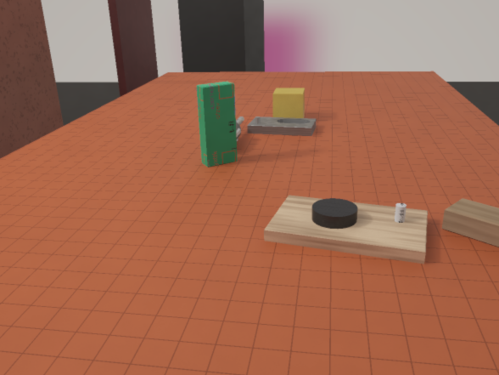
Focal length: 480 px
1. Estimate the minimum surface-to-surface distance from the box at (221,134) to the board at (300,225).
About 116 millimeters.
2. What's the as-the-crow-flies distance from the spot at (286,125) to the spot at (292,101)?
About 51 millimeters.
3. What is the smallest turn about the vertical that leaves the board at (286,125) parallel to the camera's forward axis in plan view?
About 75 degrees.
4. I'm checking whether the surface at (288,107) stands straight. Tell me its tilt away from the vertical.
About 0 degrees.
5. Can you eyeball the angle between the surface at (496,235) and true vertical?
About 0 degrees.
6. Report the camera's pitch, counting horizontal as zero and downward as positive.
About 22 degrees.
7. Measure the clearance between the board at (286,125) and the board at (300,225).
About 197 millimeters.
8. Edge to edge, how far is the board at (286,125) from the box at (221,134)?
About 92 millimeters.
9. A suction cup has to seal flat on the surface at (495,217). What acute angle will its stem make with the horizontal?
About 90 degrees.
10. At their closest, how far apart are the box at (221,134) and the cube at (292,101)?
About 143 millimeters.
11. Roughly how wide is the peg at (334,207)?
About 31 millimeters.
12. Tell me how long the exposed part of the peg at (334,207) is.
About 9 millimeters.
